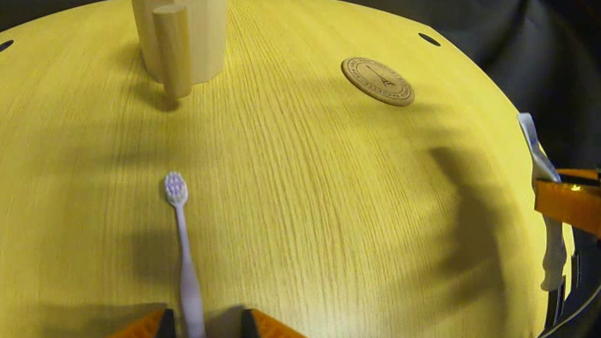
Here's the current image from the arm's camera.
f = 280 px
In this image, the depth of the table @ column 6, row 229 is roughly 98 mm.
In this image, the depth of the coaster @ column 378, row 81 is roughly 291 mm.
In this image, the depth of the spot at column 410, row 122 is roughly 263 mm.
In this image, the depth of the toothbrush @ column 188, row 289 is roughly 118 mm.
In this image, the depth of the cup @ column 180, row 32 is roughly 133 mm.
In this image, the depth of the spot at column 249, row 105 is roughly 215 mm.
